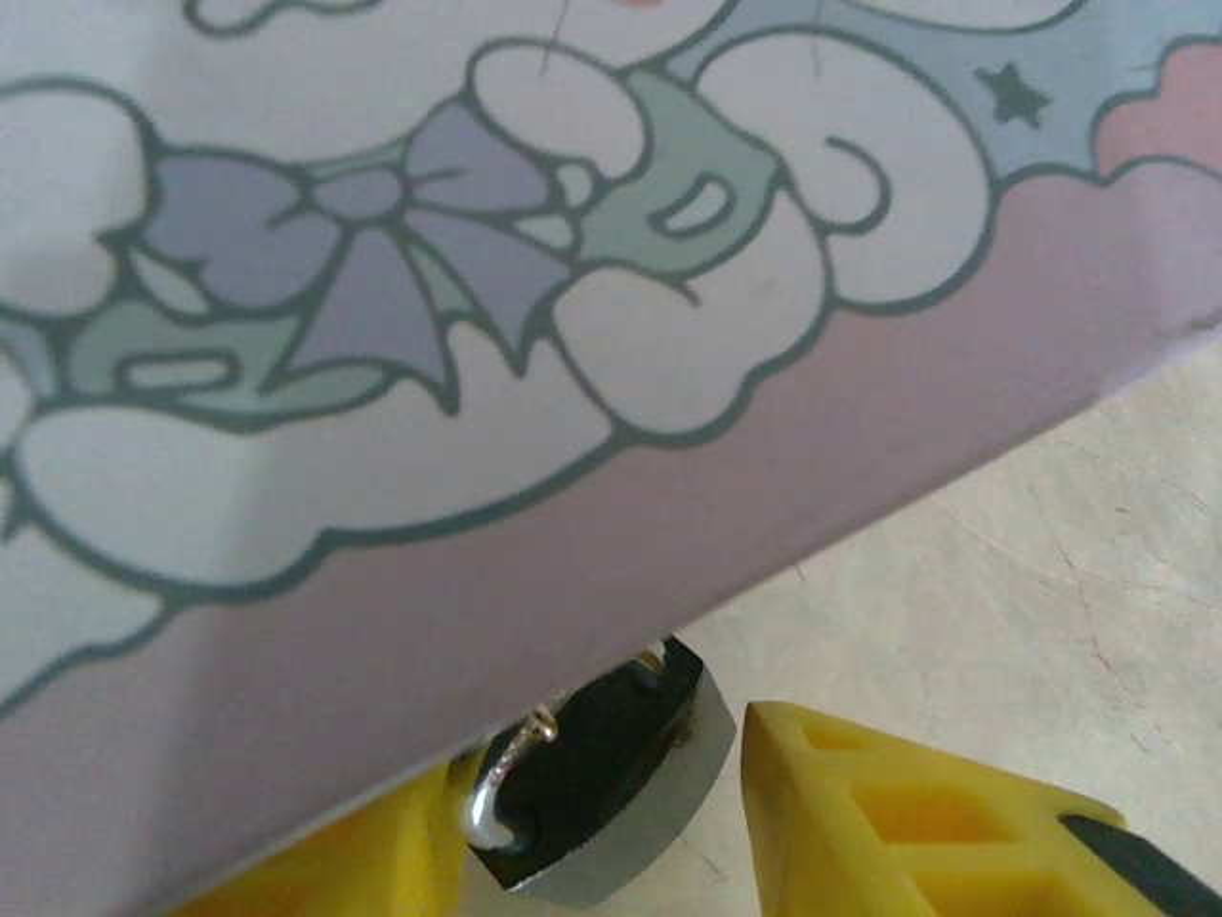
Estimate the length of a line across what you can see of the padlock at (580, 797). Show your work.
Physical size: about 3.4 cm
Opposite edges: (484, 862), (722, 703)
Size in the image = sqrt((722 - 484)^2 + (862 - 703)^2) = 286 px
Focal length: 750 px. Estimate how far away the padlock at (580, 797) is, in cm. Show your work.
Depth = focal length * physical size / size in the image = 750 * 3.4 / 286 = 8.9 cm
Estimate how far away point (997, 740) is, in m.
0.124
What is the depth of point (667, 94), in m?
0.045
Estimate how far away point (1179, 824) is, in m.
0.129
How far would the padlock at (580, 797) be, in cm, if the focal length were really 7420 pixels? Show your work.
Depth = focal length * physical size / size in the image = 7420 * 3.4 / 286 = 88.2 cm
